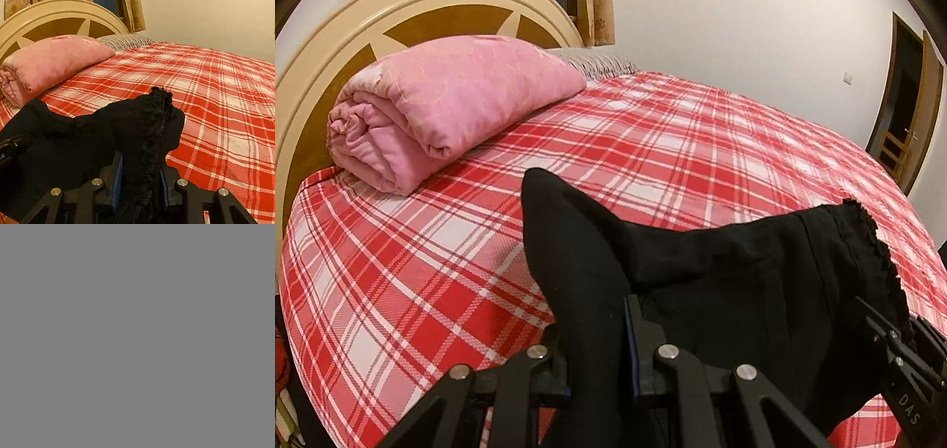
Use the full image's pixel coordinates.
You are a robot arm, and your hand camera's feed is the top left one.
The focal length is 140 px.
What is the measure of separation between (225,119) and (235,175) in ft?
0.469

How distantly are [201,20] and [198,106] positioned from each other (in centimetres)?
172.4

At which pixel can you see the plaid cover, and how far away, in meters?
[238,110], 0.290 meters

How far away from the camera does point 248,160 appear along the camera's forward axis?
17.4 centimetres

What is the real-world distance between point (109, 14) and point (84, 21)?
32.8cm

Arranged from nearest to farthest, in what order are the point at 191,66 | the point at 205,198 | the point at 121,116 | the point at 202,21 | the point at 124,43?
the point at 205,198, the point at 121,116, the point at 191,66, the point at 124,43, the point at 202,21

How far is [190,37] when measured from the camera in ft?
5.040

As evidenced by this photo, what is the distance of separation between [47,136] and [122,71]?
1.409ft

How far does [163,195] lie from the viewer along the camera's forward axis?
0.225 ft

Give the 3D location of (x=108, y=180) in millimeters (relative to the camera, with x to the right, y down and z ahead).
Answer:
(-18, 42, 77)

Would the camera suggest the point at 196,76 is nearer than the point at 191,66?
Yes

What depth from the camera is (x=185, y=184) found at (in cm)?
7.1

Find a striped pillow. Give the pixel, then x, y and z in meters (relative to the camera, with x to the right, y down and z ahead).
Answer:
(125, 40), at (-0.090, -0.548, 0.972)

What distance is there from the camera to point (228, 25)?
50.83 inches

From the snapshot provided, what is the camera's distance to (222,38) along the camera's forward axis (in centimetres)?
141.4

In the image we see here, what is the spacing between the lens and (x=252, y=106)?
297 millimetres

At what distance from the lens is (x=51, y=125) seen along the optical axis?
0.172m

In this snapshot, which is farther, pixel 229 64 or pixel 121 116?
pixel 229 64

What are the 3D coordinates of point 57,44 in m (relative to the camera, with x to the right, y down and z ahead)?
(-0.348, -0.303, 0.485)
